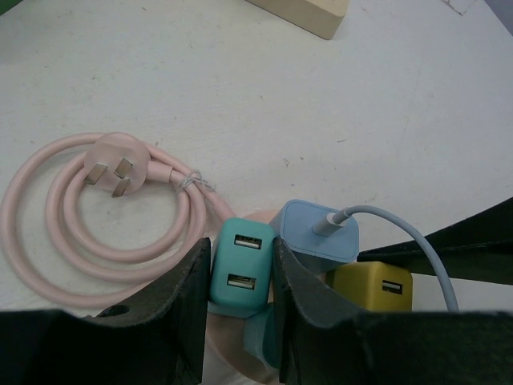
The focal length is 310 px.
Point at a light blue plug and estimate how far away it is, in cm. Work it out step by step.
Pixel: (321, 254)
Opposite edges: (288, 202), (348, 261)
Span in the image = sqrt((348 - 288)^2 + (261 - 202)^2) = 84 px
Actual span ≈ 4.1 cm
Distance from the camera = focal length * actual span / span in the image = 310 * 4.1 / 84 = 15.1 cm
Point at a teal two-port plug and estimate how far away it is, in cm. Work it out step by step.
Pixel: (243, 245)
Opposite edges: (235, 316), (246, 220)
Span in the image = sqrt((246 - 235)^2 + (316 - 220)^2) = 97 px
Actual span ≈ 4.4 cm
Distance from the camera = focal length * actual span / span in the image = 310 * 4.4 / 97 = 14.1 cm
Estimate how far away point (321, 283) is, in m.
0.095
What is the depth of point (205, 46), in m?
0.277
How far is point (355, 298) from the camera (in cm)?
15.0
